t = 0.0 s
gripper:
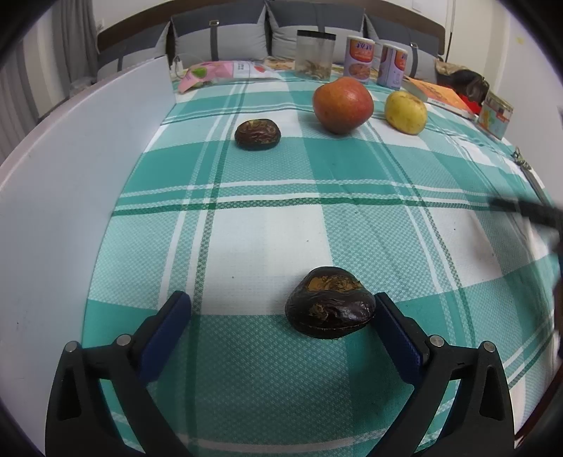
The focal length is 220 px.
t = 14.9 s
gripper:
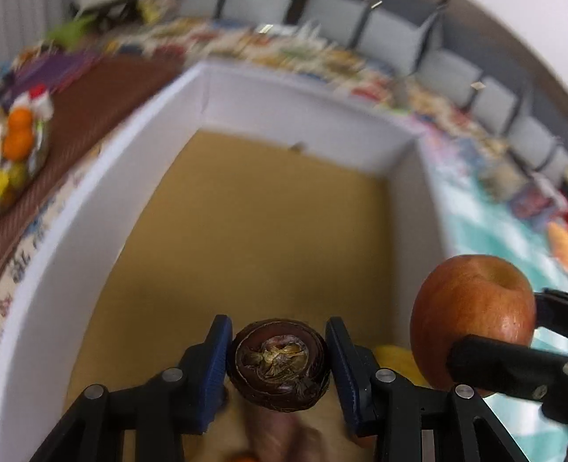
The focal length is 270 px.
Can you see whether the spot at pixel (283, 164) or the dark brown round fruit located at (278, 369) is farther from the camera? The farther one is the spot at pixel (283, 164).
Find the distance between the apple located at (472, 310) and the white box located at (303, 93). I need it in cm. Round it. They're about 30 cm apart.
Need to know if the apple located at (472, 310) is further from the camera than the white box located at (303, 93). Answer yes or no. no
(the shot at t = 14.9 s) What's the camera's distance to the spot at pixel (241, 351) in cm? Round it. It's roughly 10 cm from the lens.
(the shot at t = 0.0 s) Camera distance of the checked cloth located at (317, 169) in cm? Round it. Its depth is about 18 cm.
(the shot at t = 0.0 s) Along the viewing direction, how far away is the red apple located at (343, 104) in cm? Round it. Close to 18 cm.
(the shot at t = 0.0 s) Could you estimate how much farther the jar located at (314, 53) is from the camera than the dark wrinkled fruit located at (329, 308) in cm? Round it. My estimate is 25 cm.
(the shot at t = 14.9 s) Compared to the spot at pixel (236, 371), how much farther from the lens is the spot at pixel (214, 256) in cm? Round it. By about 16 cm.
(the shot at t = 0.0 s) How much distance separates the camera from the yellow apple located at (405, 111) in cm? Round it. 21 cm.
